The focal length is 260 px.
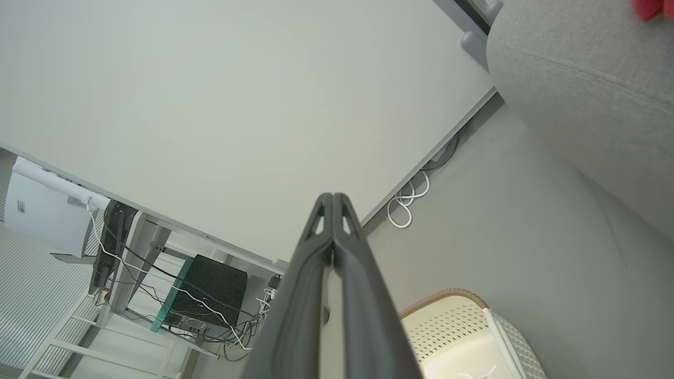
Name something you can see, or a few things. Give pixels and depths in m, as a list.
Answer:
- black box (213, 291): 2.039 m

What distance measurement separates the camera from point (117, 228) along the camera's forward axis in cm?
99.2

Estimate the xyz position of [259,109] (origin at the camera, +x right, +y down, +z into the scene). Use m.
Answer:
(-0.197, -0.209, 0.673)

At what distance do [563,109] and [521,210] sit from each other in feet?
1.17

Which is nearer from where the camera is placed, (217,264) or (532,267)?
(532,267)

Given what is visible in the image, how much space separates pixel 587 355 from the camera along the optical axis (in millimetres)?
347

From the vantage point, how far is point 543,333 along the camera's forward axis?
40.5 cm

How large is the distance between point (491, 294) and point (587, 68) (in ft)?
1.48

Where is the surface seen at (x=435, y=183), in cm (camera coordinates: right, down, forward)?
(31.6, -1.4, 79.7)

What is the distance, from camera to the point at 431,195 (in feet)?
2.59

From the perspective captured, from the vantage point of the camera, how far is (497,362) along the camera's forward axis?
431 mm

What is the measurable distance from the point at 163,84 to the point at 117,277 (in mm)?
1092

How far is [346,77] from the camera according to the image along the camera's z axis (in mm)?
638

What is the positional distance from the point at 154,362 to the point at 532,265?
3402 millimetres

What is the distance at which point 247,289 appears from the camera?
7.160 feet

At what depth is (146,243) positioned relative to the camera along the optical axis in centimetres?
110.6

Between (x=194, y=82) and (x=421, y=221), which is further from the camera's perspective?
(x=421, y=221)
